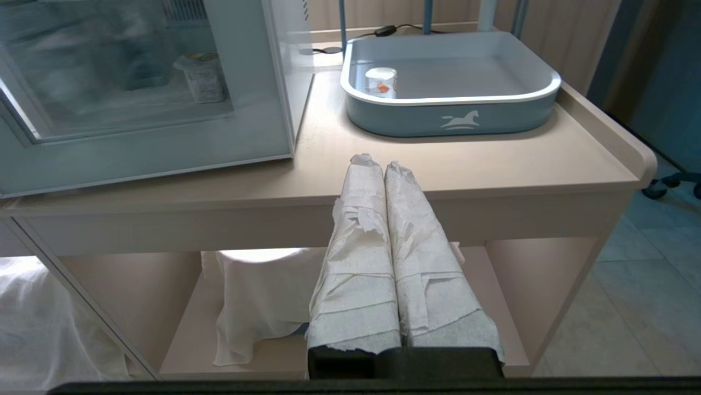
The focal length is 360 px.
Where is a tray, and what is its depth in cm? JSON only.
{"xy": [478, 85], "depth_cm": 67.3}
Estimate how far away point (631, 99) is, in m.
2.09
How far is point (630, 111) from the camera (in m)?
2.10
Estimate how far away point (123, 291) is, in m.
0.69
